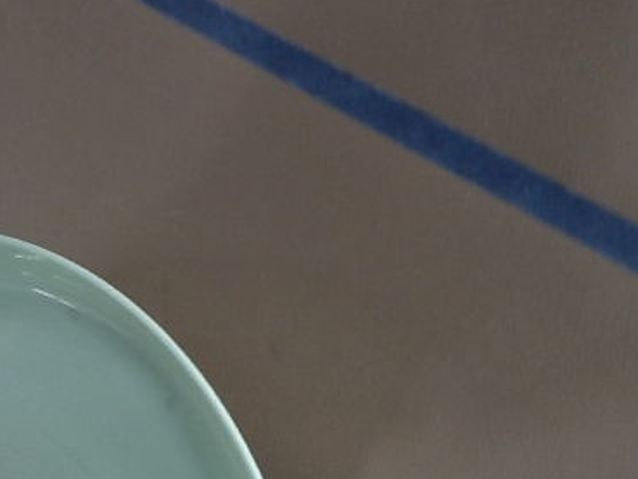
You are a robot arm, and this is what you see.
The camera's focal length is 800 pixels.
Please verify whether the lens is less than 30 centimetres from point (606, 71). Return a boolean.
true
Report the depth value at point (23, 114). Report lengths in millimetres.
229
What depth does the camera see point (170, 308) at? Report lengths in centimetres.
21.4
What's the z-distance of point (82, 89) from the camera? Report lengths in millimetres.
224
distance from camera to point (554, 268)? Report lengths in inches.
7.6
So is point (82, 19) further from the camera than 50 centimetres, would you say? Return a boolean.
false
